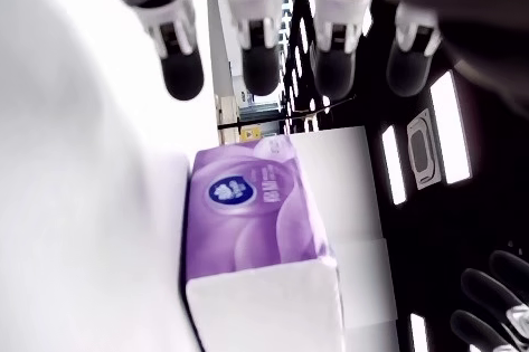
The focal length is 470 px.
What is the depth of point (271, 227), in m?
0.213
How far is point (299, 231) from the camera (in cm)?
21.0
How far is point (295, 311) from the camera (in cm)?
20.9
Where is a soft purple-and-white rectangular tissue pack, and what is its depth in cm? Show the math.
Location: (263, 285)
Edge pixels: (183, 286), (335, 259)
Apparent size = √((335 - 183)² + (286 - 259)²) = 154 px
True size ≈ 6.6 cm
Distance from the camera = focal length · true size / apparent size = 470 · 6.6 / 154 = 20.1 cm
